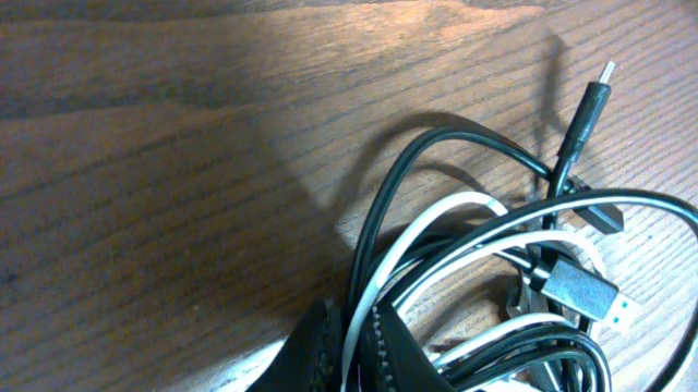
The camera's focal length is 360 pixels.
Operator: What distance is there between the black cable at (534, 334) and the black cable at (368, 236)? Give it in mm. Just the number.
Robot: 65
